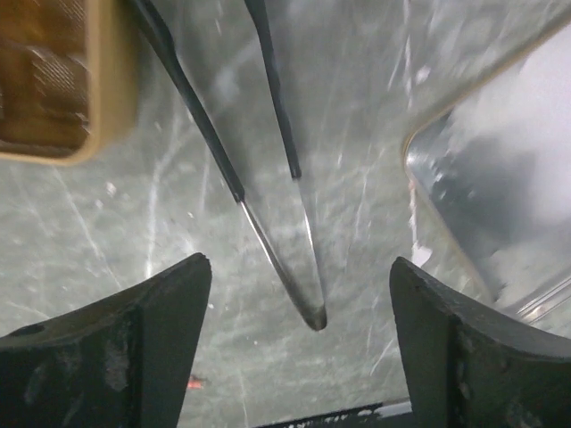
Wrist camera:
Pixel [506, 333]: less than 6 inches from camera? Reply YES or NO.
YES
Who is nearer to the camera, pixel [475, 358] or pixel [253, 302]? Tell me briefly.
Looks like pixel [475, 358].
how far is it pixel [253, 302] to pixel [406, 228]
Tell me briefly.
Looks like 4.7 inches.
